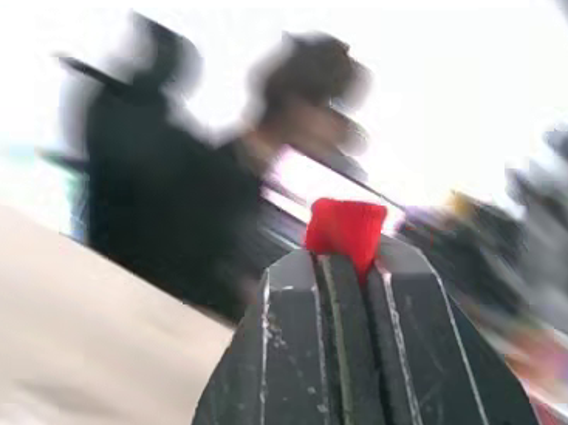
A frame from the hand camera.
The camera sees the surface at column 232, row 343 at a depth of 2.7 in.
Comparing the surface at column 34, row 238 and the surface at column 443, row 391, the smaller distance from the camera belongs to the surface at column 443, row 391.
From the lens, the surface at column 352, row 353 is about 2.6 in away.
The photo places the surface at column 403, row 303 at a depth of 2.7 in.
The surface at column 291, row 356 lies at roughly 2.5 in from the camera.
Seen from the camera, the surface at column 440, row 385 lies at a depth of 2.4 in.
